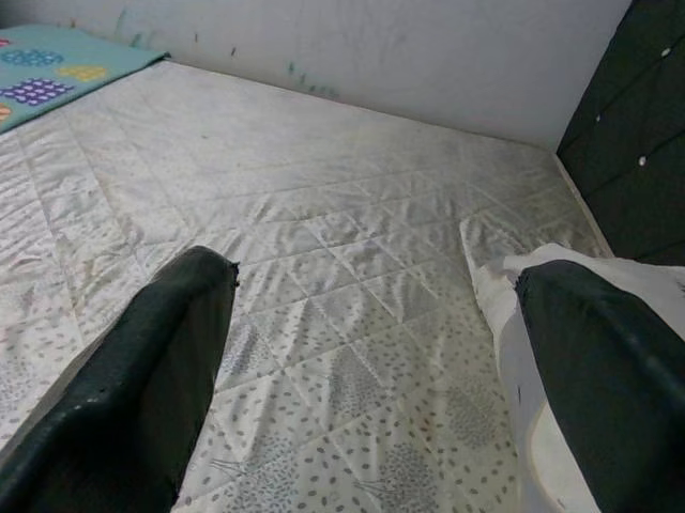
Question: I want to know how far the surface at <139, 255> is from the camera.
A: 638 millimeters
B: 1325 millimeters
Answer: A

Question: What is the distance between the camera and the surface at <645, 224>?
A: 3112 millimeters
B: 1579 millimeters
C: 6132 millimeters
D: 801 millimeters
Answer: D

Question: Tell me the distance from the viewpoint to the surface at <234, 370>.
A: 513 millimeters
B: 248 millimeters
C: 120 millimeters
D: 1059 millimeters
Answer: A

